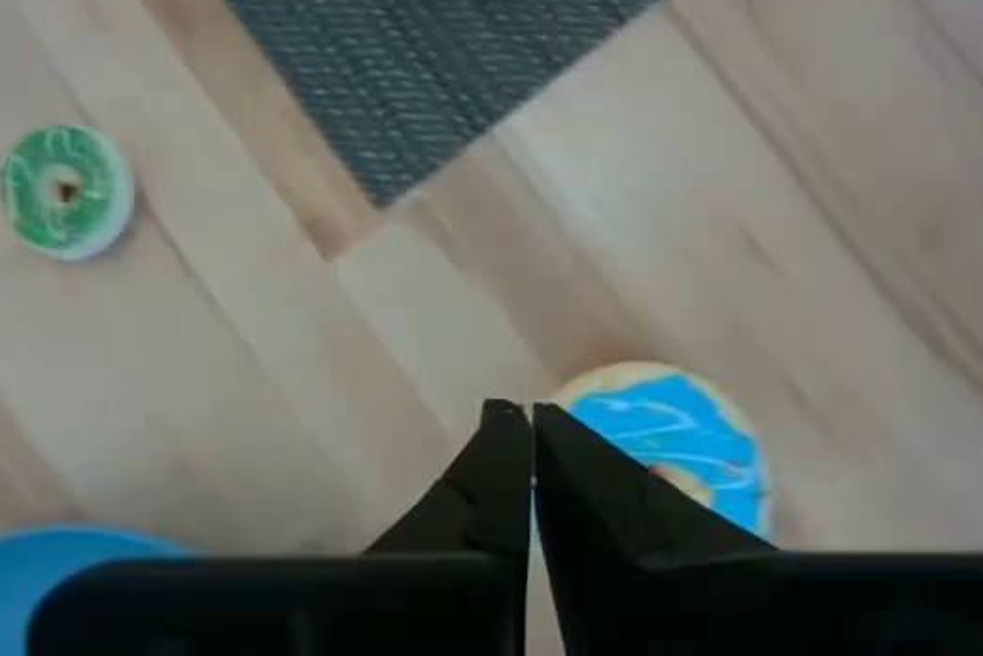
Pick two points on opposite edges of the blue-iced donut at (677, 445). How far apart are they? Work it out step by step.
Actual span ≈ 6.4 cm
Edges: (595, 369), (768, 486)
Apparent span = √((768 − 595)² + (486 − 369)²) = 209 px
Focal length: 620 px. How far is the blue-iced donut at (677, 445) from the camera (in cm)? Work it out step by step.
Distance from the camera = focal length × actual span / apparent span = 620 × 6.4 / 209 = 19.0 cm
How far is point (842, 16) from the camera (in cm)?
21.8
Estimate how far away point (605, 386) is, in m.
0.20
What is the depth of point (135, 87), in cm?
24.2
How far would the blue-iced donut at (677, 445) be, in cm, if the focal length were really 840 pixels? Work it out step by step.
Distance from the camera = focal length × actual span / apparent span = 840 × 6.4 / 209 = 25.7 cm
